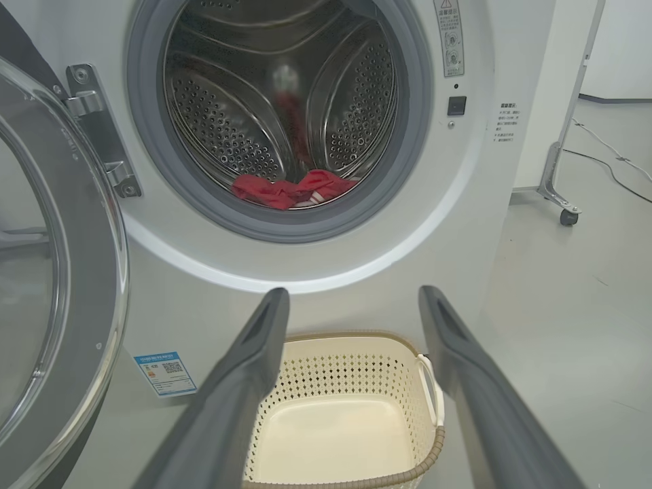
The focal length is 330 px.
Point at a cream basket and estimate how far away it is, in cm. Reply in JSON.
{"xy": [349, 425], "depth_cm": 50.1}
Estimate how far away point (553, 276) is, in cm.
80.8
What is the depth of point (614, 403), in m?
0.526
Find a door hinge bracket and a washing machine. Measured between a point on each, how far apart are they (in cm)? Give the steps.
Door hinge bracket: pixel (86, 104), depth ≈ 29.0 cm
Washing machine: pixel (155, 100), depth ≈ 31.4 cm
Difference in the image plane ≈ 5.2 cm
Depth difference = 31.4 - 29.0 = 2.4 cm
Total distance = sqrt(difference in the image plane^2 + depth difference^2) = sqrt(5.2^2 + 2.4^2) = 5.7 cm
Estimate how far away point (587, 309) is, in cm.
71.3
